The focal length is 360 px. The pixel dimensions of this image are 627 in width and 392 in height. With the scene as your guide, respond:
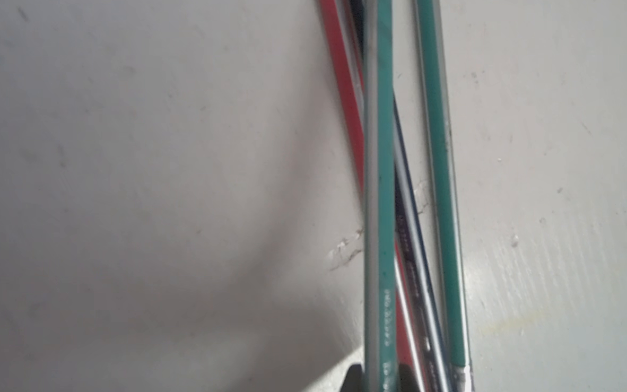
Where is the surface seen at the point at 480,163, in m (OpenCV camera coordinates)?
(0.060, -0.011, 0.119)

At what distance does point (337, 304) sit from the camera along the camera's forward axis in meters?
0.108

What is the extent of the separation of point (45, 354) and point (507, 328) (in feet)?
0.457

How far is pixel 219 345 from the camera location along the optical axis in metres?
0.100

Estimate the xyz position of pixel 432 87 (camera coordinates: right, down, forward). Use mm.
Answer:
(39, -33, 108)

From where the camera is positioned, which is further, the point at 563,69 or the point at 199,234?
the point at 563,69

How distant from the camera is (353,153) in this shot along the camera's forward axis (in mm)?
104

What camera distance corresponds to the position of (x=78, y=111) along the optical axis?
0.086m

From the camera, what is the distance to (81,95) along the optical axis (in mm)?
86

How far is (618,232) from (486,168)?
0.084 m

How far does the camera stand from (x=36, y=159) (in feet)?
0.279

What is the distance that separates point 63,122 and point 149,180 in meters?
0.020

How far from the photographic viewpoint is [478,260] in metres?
0.123

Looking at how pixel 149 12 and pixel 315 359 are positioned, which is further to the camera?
pixel 315 359

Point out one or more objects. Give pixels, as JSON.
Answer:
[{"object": "green pencil", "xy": [379, 165]}]

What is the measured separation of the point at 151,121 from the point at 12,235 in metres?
0.035

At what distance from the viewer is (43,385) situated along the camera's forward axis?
0.090m

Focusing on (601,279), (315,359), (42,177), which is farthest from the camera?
(601,279)
